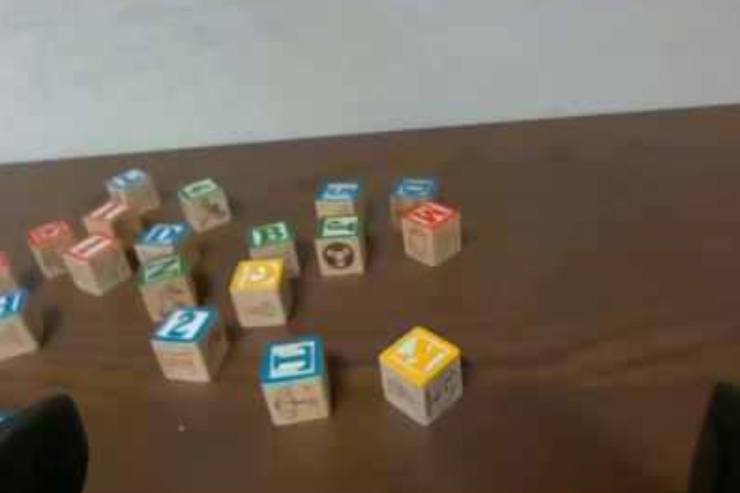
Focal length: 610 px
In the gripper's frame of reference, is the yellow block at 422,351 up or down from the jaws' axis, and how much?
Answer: Down: 11cm.
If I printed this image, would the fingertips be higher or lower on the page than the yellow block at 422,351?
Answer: Lower.
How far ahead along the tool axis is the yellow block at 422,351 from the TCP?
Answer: 18cm.
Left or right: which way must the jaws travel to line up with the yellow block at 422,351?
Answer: Right.
